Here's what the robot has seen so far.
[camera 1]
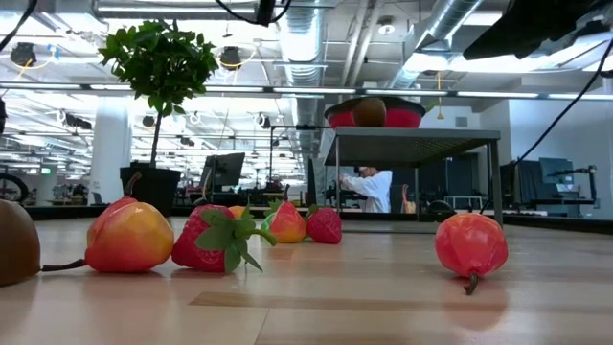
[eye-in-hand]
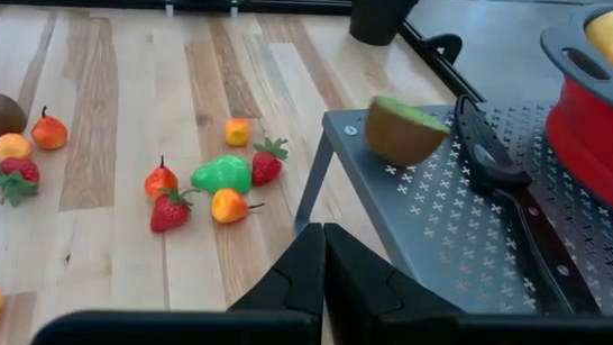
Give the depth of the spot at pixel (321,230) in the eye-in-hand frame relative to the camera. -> about 98mm
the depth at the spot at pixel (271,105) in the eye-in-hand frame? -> about 481mm
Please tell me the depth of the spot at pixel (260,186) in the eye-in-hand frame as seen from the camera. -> about 383mm
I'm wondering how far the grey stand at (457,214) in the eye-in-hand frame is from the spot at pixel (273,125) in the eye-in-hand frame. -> about 279mm
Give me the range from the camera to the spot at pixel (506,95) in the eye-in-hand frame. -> about 2438mm
